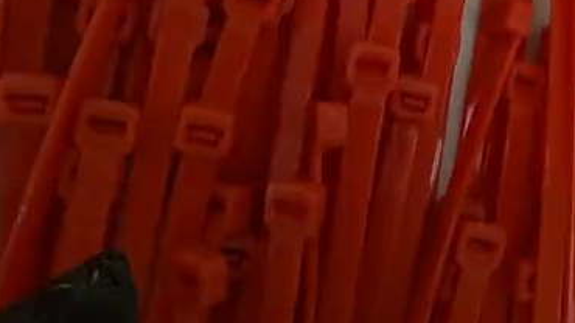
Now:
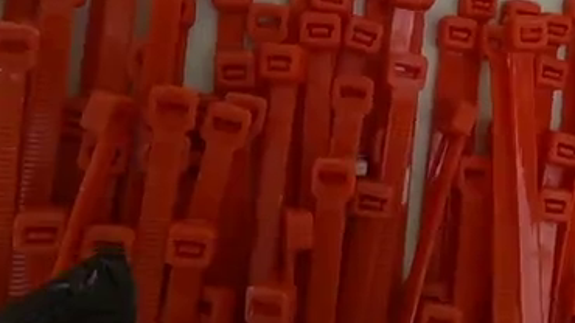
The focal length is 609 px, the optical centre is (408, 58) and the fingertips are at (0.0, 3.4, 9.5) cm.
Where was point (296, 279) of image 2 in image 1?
[324, 180]
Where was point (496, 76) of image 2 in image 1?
out of view
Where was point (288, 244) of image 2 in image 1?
[317, 139]
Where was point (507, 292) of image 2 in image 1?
[556, 217]
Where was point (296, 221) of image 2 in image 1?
[327, 113]
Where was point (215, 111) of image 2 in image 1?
out of view
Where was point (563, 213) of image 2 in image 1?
out of view
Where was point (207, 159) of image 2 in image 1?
[227, 34]
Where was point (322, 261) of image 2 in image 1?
[355, 162]
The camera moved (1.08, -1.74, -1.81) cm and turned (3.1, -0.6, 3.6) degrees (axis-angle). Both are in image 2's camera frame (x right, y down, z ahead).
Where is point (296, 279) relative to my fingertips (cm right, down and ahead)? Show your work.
Same point in image 1: (324, 180)
Lens distortion: small
Without the rotation = (324, 180) rotated by (-3.1, 0.6, -3.6) degrees = (338, 219)
Parallax in y = 219 - 279 = -60 px
Pixels from centre = 219 - 58 = 161 px
Depth = (focal length * move down - pixels from centre * move ahead) / parallax = (609 * (-1.74) - 161 * (-1.81)) / (-60) = (-1059.66 - (-291.41)) / (-60) = -768.25 / (-60) = 12.8 cm
Right of the camera = (x - centre x) * depth / focal length = (296 - 408) * 12.8 / 609 = -2.4 cm
Down from the camera = (y - centre y) * depth / focal length = (279 - 58) * 12.8 / 609 = 4.6 cm
From the fingertips = (right, down, depth) - fingertips = (-2.4, 4.6, 12.8) - (0.0, 3.4, 9.5) = (-2.4, 1.2, 3.3) cm
Is that point where the fingertips would close? no
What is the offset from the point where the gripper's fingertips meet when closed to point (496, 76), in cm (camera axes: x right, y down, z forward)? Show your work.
Same point in image 1: out of view, so can't triangulate
Depth by eye ~ 14.8 cm
Right of the camera = (x - centre x) * depth / focal length = (496 - 408) * 14.8 / 609 = 2.1 cm
Down from the camera = (y - centre y) * depth / focal length = (76 - 58) * 14.8 / 609 = 0.4 cm
From the fingertips = (right, down, depth) - fingertips = (2.1, 0.4, 14.8) - (0.0, 3.4, 9.5) = (2.1, -3.0, 5.3) cm
Is that point where the fingertips would close? no
